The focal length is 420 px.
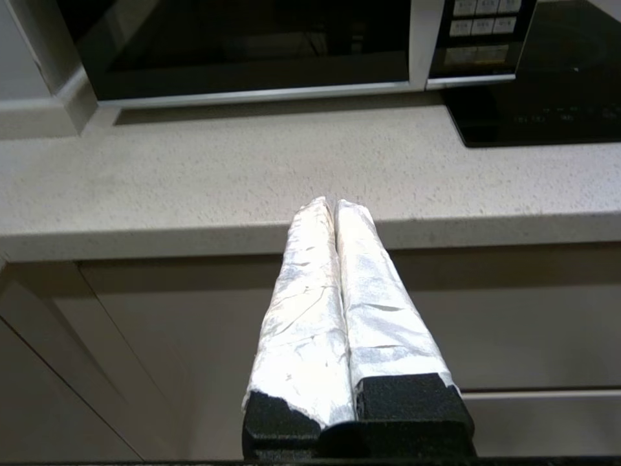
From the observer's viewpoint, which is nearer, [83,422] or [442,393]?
[442,393]

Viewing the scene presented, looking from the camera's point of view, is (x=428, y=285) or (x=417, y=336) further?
(x=428, y=285)

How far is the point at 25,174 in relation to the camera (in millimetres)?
453

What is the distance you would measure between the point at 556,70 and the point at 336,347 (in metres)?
0.595

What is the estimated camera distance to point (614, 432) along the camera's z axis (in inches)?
27.56

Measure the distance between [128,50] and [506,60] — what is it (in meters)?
0.413

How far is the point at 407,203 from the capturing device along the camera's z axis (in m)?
0.393

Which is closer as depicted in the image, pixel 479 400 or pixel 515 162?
pixel 515 162

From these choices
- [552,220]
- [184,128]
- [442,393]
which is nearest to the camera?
[442,393]

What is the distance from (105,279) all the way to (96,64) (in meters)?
0.239

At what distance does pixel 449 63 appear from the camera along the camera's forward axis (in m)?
0.469

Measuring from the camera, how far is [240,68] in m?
0.466

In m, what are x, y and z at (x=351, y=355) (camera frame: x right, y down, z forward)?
(0.008, 0.025, 0.088)

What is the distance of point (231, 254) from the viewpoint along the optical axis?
404mm

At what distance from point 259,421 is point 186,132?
0.473 meters

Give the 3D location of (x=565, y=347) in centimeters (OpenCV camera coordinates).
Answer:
(31.2, 14.2, 52.8)

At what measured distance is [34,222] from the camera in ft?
1.302

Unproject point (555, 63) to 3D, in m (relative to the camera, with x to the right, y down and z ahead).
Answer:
(0.314, -0.217, 0.556)

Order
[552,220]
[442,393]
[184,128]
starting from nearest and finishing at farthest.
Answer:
[442,393], [552,220], [184,128]

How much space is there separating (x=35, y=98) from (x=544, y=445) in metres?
0.947

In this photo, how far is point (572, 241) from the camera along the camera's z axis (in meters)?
0.397

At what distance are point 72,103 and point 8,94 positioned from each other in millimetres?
73

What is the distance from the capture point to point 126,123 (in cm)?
51.9
